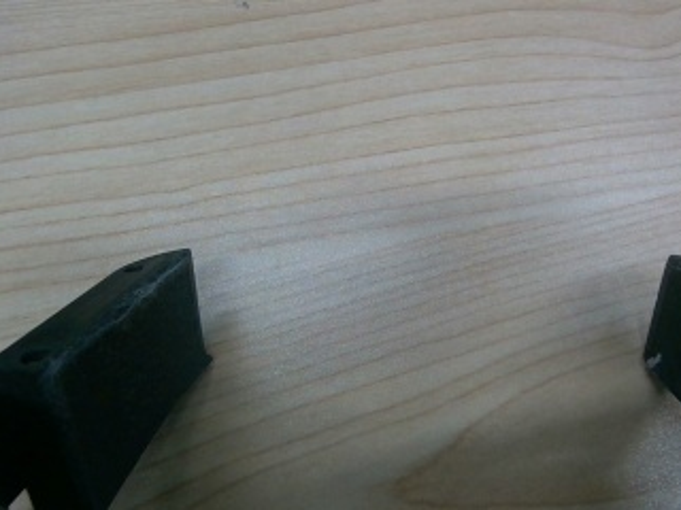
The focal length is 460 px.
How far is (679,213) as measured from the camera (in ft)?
0.433

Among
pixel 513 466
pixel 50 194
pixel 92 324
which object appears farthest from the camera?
pixel 50 194

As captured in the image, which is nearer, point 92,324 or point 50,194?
point 92,324

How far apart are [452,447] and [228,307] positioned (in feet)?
0.228

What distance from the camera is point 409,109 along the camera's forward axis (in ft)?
0.492

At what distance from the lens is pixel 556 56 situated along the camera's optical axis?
0.509ft

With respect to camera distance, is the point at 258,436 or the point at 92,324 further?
the point at 258,436

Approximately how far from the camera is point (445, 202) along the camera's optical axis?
0.449ft

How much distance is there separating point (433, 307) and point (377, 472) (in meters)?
0.044

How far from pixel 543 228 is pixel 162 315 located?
0.105 meters

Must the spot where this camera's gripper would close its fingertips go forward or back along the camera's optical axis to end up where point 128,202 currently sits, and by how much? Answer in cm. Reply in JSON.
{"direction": "forward", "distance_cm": 3.0}

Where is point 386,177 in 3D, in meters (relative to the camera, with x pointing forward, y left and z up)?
(0.141, -0.014, 0.024)

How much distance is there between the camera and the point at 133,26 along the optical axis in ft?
0.553

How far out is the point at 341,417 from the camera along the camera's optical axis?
117mm

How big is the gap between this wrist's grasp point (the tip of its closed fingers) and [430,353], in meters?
0.021

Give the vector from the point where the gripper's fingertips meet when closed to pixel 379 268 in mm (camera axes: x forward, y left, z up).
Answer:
(18, 8, 4)

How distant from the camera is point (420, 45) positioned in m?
0.160

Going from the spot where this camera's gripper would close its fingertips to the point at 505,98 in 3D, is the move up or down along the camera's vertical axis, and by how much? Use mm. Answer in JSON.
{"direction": "up", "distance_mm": 60}

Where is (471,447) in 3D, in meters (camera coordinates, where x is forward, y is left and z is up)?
(0.113, -0.033, -0.048)

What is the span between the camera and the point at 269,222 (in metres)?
0.138

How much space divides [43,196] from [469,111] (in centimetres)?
13.4

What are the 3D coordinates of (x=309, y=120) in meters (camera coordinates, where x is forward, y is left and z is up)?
(0.150, 0.010, 0.044)

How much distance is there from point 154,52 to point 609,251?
0.532 ft

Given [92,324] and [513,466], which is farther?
[513,466]

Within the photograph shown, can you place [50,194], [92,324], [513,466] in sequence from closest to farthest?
1. [92,324]
2. [513,466]
3. [50,194]

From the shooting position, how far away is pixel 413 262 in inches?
5.15

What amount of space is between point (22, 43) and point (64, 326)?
14.7 centimetres
